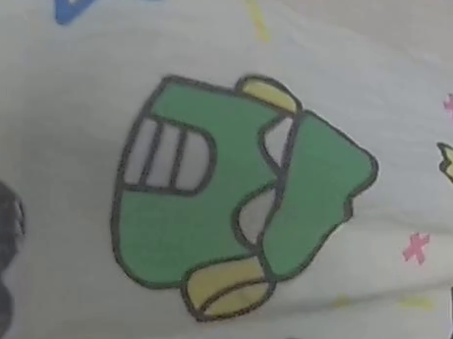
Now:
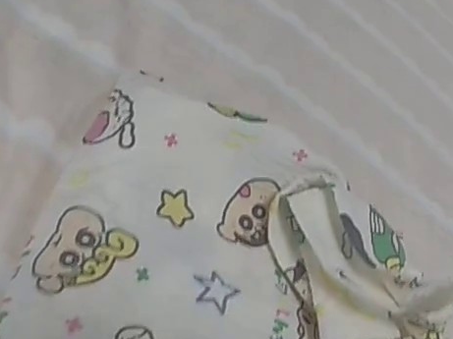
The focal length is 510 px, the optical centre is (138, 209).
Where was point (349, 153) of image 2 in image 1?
out of view
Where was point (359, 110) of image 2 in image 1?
out of view
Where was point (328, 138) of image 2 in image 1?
out of view
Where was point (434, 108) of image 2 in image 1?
out of view
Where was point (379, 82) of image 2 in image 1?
out of view
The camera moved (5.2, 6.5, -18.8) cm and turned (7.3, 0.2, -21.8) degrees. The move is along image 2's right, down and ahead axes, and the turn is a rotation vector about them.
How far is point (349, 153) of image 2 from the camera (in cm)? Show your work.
In image 1: out of view, so can't triangulate
Estimated depth ≈ 38.8 cm
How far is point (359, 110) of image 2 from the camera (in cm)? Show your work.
In image 1: out of view, so can't triangulate
Estimated depth ≈ 41.3 cm
